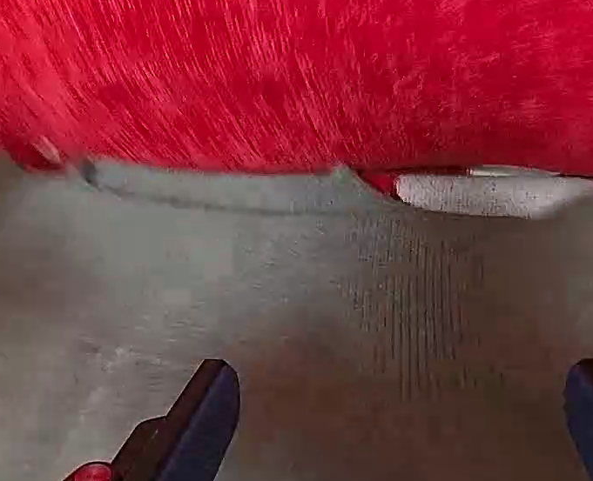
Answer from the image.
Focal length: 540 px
Find the distance between the point at (202, 409) and the point at (316, 314). Answer in centimetres. Say it as you would aloud. eleven centimetres
Find the distance between the point at (342, 470) and the point at (50, 239). Answer in centimetres. Say it as you would aloud. twenty-one centimetres
Find the distance between the point at (460, 27) and the point at (497, 216). Answer in centimetres. Say it as you would aloud. eight centimetres
Can you tell how far the point at (497, 216) is from the camera, in centimetres? Say it as you would aloud. twenty-one centimetres
